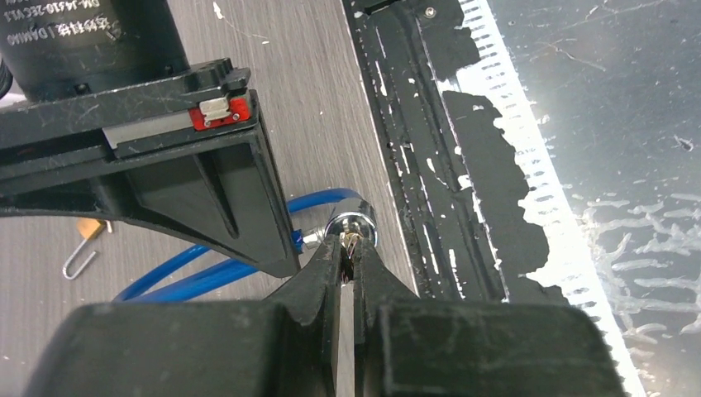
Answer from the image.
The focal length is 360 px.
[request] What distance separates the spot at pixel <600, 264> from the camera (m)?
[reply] 0.276
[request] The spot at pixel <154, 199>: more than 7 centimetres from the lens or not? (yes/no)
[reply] Yes.
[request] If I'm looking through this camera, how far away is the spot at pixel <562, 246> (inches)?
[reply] 11.2
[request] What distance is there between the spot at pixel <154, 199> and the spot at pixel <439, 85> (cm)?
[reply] 27.8
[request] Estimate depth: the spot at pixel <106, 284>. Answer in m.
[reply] 0.399
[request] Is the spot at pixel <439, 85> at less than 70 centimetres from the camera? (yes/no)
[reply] Yes.
